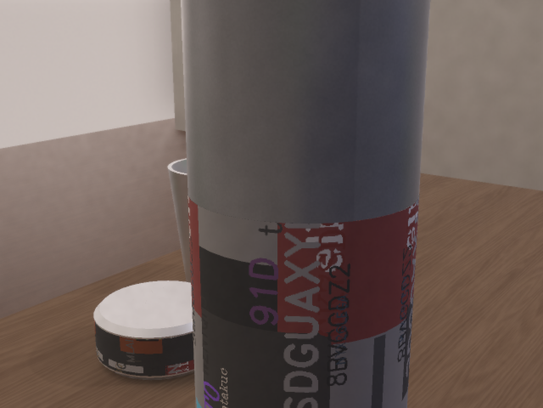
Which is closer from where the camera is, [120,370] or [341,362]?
[341,362]

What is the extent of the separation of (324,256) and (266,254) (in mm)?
19

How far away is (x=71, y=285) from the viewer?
2539mm

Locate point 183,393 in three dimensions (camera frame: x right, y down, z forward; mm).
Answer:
(-53, 114, 410)

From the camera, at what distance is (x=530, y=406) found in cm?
39.6

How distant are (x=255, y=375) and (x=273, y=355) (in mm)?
11

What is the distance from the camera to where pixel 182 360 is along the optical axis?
1.387 feet

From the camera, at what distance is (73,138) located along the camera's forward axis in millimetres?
5466

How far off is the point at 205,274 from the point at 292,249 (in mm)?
39

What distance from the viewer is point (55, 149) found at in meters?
5.032

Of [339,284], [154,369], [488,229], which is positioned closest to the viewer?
[339,284]

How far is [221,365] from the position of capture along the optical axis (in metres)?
0.248

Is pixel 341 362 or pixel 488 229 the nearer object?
pixel 341 362

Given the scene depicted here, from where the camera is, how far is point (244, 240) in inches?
8.97

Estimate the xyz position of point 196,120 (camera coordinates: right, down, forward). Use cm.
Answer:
(-2.6, -2.9, 23.3)

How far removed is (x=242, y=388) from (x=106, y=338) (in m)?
0.204

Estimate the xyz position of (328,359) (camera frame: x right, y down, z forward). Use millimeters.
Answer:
(20, 53, 235)

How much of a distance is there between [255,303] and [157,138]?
529.3 cm

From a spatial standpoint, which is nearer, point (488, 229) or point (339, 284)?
point (339, 284)

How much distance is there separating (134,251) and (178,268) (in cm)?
234.3

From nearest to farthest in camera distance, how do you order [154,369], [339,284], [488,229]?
[339,284]
[154,369]
[488,229]

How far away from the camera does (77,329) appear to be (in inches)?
19.44

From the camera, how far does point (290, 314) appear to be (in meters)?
0.230
